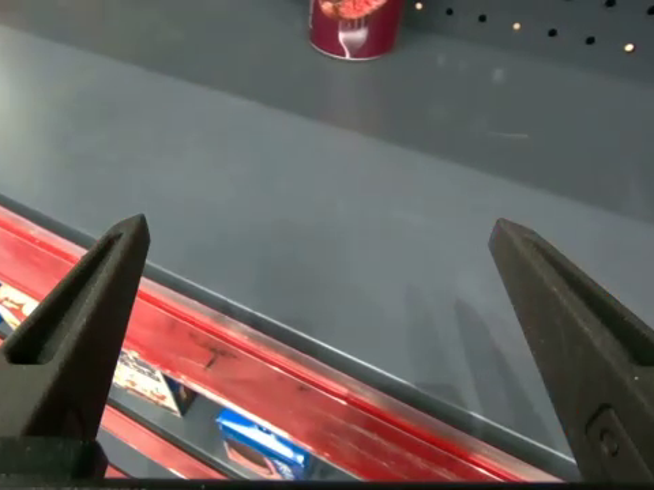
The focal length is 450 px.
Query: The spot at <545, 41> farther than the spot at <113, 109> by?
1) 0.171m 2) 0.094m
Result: 2
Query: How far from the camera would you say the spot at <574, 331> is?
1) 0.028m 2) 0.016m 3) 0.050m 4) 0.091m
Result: 4
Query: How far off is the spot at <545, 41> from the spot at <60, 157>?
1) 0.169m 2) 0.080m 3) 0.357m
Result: 3
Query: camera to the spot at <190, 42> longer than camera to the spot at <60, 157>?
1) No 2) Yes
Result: 2
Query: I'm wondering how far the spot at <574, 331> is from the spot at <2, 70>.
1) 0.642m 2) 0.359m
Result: 2
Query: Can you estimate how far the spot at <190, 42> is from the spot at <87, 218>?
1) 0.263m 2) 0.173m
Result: 2
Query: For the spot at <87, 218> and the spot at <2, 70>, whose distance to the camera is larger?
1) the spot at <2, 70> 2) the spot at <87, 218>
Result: 1
